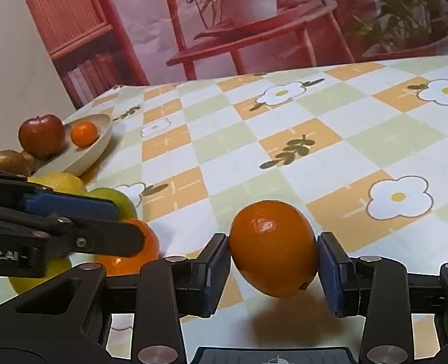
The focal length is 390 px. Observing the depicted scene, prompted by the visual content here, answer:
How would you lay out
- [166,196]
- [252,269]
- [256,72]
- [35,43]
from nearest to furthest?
[252,269] < [166,196] < [256,72] < [35,43]

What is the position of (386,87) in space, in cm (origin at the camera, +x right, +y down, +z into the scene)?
(15.0, -8.7, 33.2)

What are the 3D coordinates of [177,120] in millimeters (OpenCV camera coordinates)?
(-56, -72, 456)

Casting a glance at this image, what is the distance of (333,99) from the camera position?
349mm

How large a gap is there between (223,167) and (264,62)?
2.389 ft

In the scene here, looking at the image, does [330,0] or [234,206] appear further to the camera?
[330,0]

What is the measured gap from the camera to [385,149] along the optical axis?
252 mm

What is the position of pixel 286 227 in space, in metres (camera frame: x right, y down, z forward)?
(0.022, 0.016, 0.137)

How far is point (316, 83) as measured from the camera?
400mm

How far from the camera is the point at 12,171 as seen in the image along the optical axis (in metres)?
0.408

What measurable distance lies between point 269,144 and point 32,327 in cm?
27.4

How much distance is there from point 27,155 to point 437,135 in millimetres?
488

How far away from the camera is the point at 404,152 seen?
9.47 inches

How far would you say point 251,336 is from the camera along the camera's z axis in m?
0.173

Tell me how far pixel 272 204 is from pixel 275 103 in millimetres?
262

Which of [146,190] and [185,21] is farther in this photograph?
[185,21]

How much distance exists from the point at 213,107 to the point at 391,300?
390mm

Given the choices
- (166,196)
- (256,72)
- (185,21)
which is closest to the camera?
(166,196)

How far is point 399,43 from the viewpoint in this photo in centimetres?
98.4

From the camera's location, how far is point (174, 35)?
91.5 centimetres

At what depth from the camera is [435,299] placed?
8.1cm

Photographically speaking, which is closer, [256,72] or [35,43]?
[256,72]

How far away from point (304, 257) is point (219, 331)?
0.074 meters
